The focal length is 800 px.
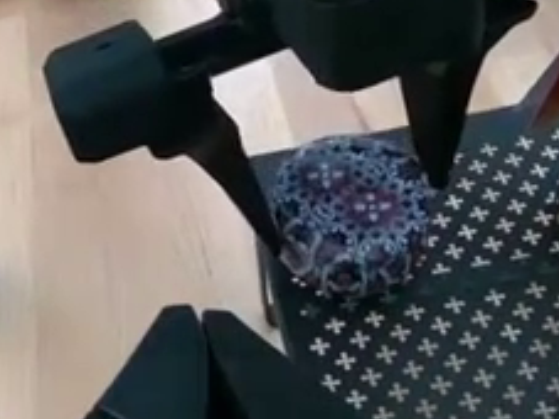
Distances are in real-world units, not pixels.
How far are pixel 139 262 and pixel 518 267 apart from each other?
0.821ft

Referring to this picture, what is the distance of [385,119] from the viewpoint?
1.890ft

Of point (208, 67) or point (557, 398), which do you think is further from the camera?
point (557, 398)

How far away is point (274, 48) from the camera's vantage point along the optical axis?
0.27m

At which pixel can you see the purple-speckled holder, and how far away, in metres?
(353, 213), 0.331 metres

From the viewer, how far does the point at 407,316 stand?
0.33 metres

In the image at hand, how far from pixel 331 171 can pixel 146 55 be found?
0.379 feet

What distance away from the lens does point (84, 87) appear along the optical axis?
247mm

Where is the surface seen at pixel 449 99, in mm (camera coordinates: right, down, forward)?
(59, -40, 304)

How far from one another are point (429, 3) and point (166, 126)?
9.0 cm

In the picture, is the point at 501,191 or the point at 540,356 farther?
the point at 501,191

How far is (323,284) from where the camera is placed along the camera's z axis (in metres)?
0.33

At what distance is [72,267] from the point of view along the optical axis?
0.51 metres

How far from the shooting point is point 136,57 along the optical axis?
0.831 feet

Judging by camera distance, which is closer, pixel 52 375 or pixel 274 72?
pixel 52 375

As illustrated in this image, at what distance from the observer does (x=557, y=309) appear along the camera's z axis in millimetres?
334

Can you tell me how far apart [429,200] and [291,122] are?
0.838 feet

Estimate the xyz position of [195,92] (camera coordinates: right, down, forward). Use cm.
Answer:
(-2.8, -3.8, 26.2)
